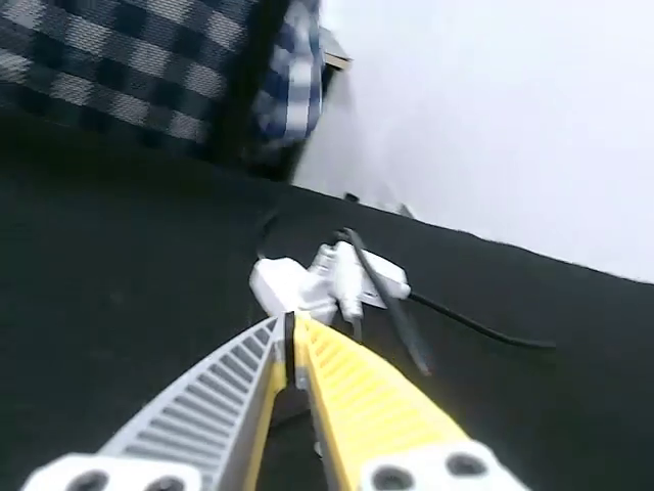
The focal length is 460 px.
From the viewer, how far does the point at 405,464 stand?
0.238 ft

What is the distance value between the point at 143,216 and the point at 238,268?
7.3cm

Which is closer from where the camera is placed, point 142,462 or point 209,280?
point 142,462

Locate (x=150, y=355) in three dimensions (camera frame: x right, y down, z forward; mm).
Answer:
(-77, 54, 217)

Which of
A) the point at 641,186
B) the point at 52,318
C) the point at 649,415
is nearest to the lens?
the point at 52,318

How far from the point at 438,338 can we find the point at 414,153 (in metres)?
1.30

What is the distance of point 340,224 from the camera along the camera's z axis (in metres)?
0.40

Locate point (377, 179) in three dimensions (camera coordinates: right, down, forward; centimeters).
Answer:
(22.8, -22.7, 173.1)

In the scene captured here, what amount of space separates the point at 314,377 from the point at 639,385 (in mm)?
363

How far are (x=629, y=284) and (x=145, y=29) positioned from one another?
1.965 ft

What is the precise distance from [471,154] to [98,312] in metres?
1.21

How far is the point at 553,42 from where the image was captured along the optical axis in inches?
41.79

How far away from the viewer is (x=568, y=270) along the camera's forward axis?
19.92 inches

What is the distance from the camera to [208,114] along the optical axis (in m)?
0.52

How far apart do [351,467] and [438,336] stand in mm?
251

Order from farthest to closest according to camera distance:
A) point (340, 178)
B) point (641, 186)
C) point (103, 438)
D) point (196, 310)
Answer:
point (340, 178), point (641, 186), point (196, 310), point (103, 438)

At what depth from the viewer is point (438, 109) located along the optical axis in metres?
1.45

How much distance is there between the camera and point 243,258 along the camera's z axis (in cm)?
30.7

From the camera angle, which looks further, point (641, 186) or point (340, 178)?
point (340, 178)

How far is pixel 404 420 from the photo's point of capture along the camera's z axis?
87 millimetres

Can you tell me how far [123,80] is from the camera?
467 mm

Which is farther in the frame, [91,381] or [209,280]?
[209,280]

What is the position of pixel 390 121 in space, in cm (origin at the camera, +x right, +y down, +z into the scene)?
(26.4, -42.3, 164.9)
